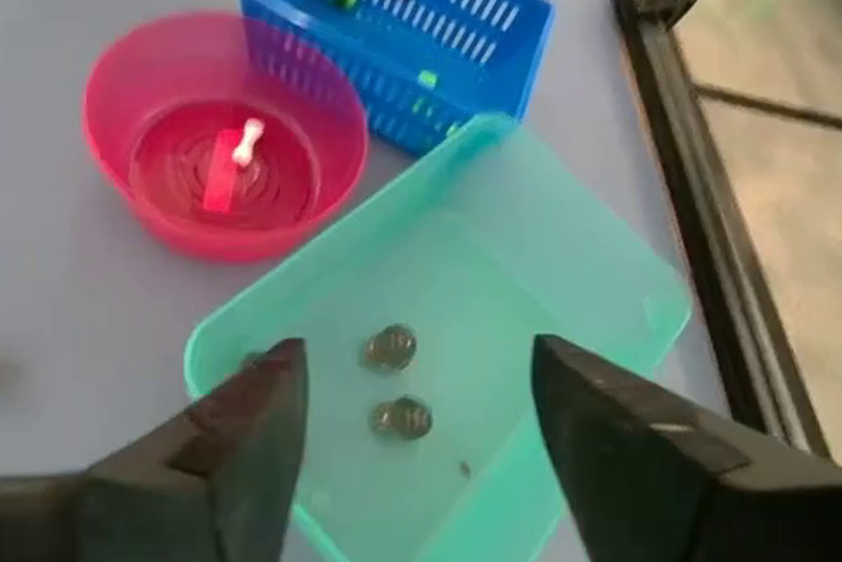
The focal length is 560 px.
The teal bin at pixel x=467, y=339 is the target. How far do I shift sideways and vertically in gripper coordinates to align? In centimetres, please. right 4.1 centimetres and down 7.1 centimetres
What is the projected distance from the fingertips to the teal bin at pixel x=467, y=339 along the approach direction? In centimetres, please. 15.2 centimetres
